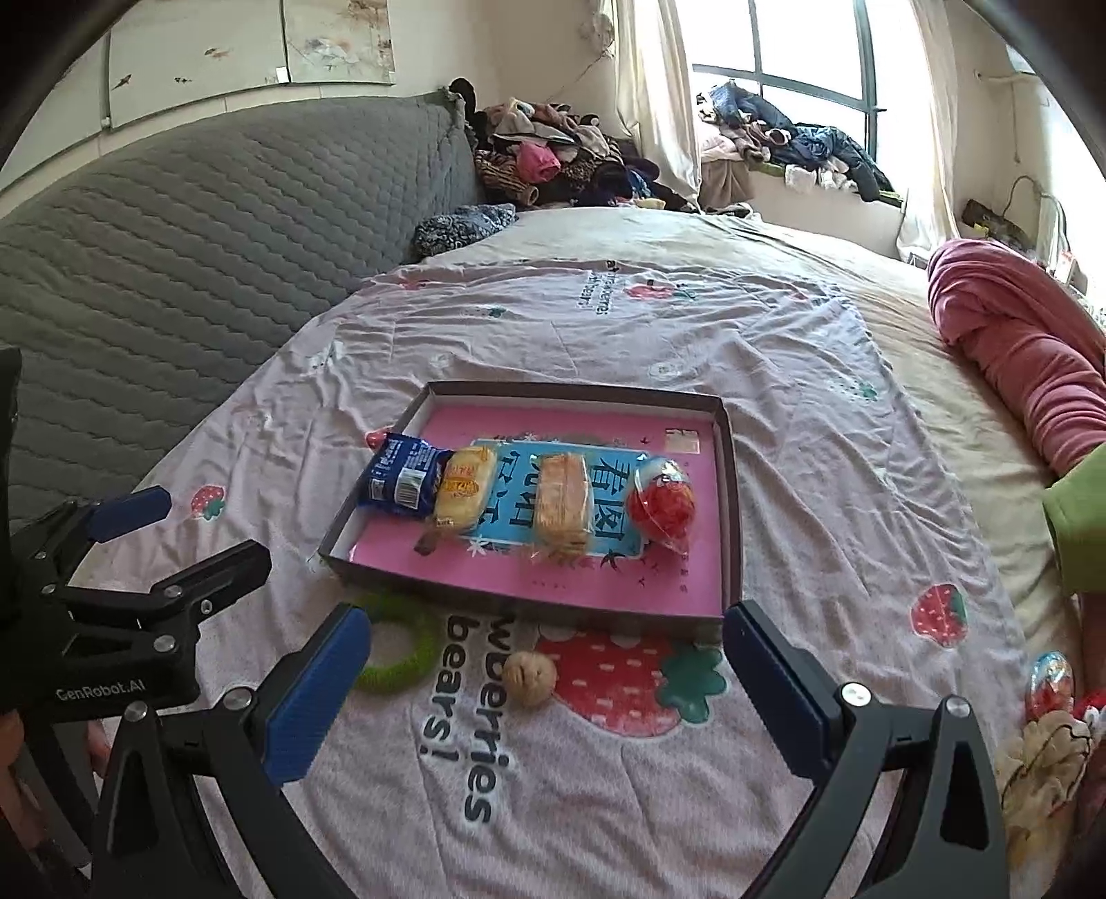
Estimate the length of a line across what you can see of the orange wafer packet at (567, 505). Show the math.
Physical size: about 4.0 cm
Opposite edges: (535, 503), (591, 507)
Size in the image = sqrt((591 - 535)^2 + (507 - 503)^2) = 56 px
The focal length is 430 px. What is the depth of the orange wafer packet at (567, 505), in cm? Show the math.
Distance = focal length * physical size / size in the image = 430 * 4.0 / 56 = 30.7 cm
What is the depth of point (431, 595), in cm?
27.8
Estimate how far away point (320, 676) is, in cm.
7.9
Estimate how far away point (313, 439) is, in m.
0.440
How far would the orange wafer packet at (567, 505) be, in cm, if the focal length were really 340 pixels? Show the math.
Distance = focal length * physical size / size in the image = 340 * 4.0 / 56 = 24.3 cm
